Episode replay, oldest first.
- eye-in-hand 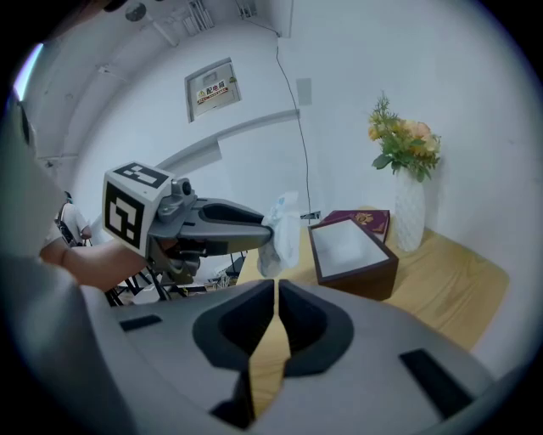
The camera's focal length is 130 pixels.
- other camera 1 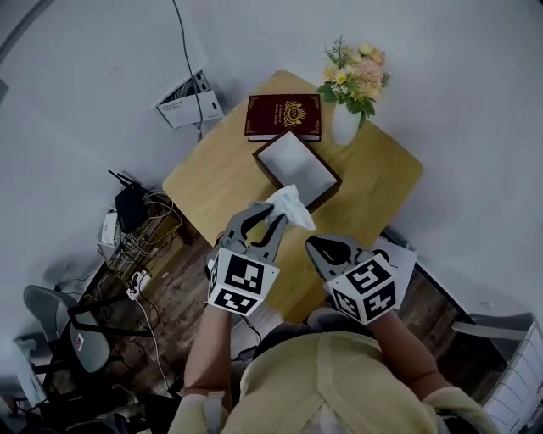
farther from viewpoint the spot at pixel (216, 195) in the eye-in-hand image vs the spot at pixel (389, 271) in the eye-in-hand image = the spot at pixel (216, 195) in the eye-in-hand image
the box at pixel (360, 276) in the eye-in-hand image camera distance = 153 millimetres
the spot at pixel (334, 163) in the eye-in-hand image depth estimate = 756 millimetres
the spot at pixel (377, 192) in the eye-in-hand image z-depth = 446 millimetres
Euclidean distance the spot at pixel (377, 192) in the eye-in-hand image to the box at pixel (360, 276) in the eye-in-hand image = 461 millimetres
